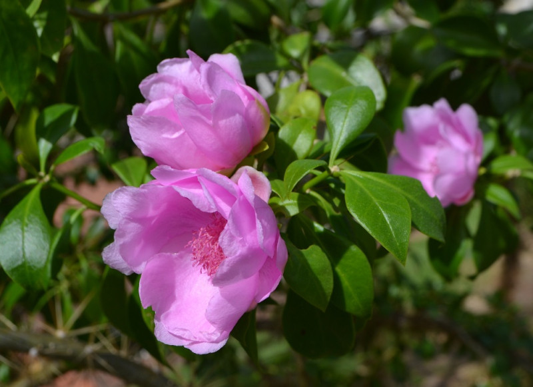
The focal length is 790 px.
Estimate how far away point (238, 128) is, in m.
0.23
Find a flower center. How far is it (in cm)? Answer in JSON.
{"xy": [208, 245], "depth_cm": 23.0}
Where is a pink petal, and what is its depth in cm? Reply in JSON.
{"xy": [180, 300], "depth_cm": 22.5}
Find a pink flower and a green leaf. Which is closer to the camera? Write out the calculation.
Pink flower: at (196, 250), depth ≈ 23.2 cm
Green leaf: at (86, 82), depth ≈ 30.6 cm
Compare the depths: 23.2 < 30.6
Answer: pink flower
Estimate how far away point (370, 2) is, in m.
0.36
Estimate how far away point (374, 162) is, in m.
0.27
